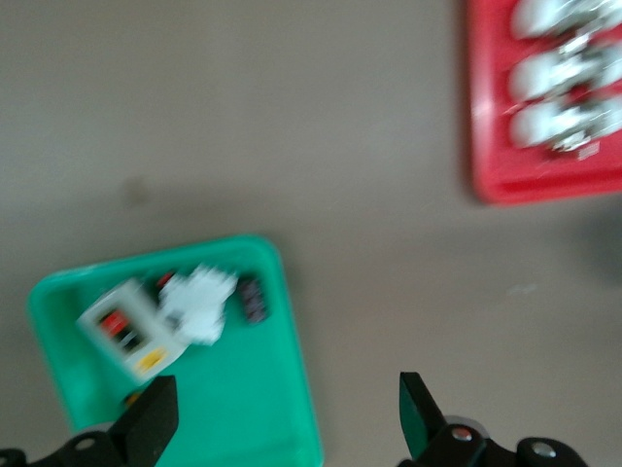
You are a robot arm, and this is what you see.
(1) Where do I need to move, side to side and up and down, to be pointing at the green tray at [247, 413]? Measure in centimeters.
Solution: 7.4 cm left, then 18.6 cm down
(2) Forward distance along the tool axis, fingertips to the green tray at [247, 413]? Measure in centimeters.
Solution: 29.2 cm
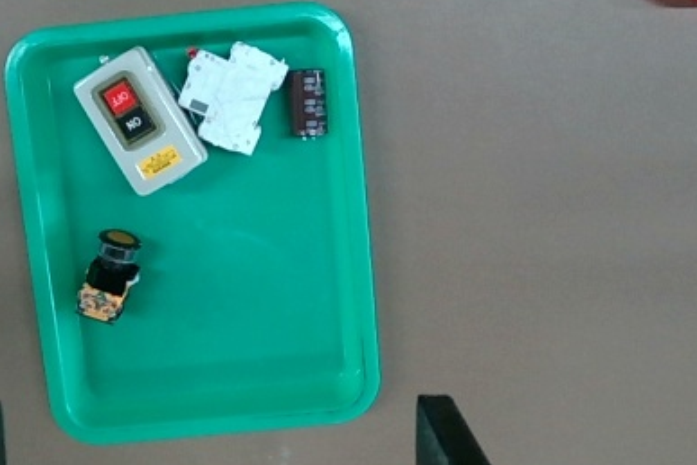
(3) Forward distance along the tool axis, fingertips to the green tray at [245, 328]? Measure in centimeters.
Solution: 39.8 cm
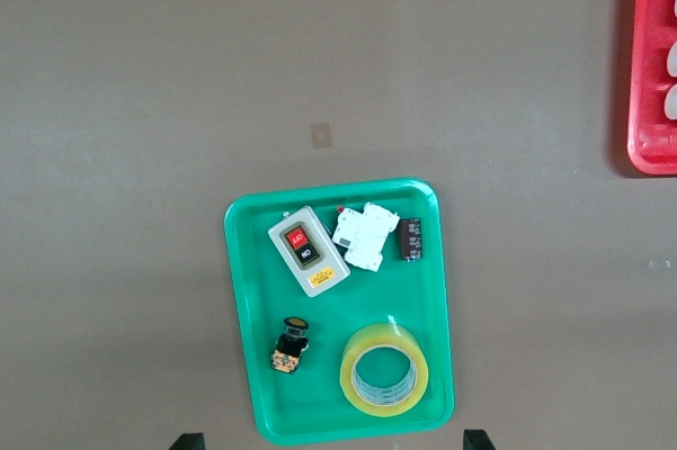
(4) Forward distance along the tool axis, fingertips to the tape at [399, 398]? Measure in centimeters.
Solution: 38.6 cm
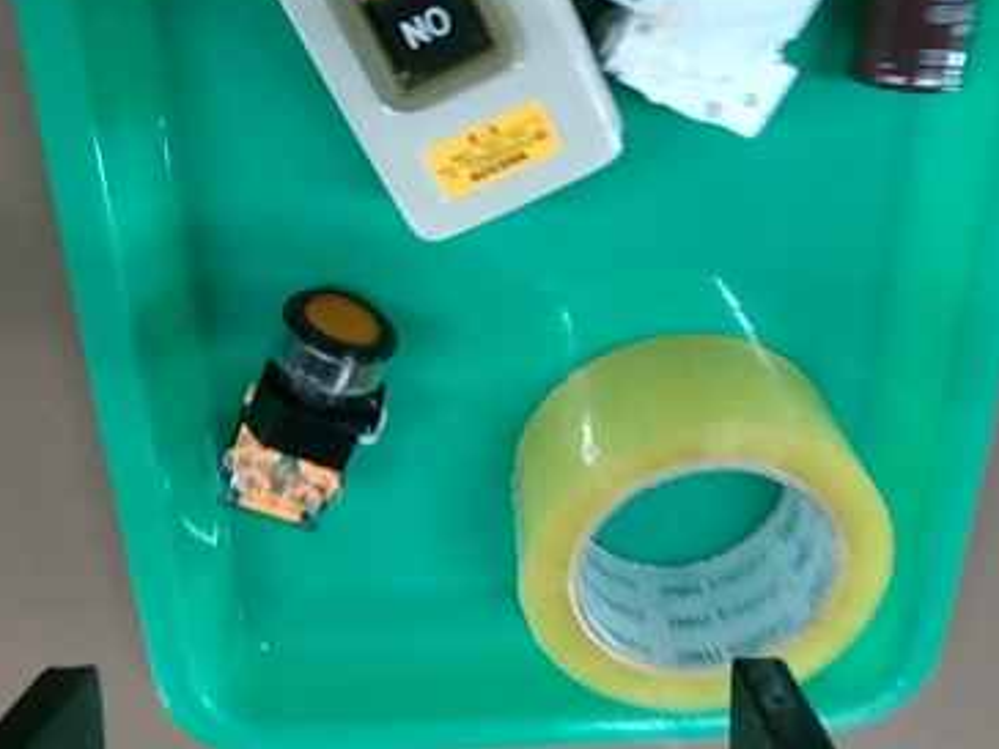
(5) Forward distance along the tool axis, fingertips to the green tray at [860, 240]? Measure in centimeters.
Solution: 16.1 cm
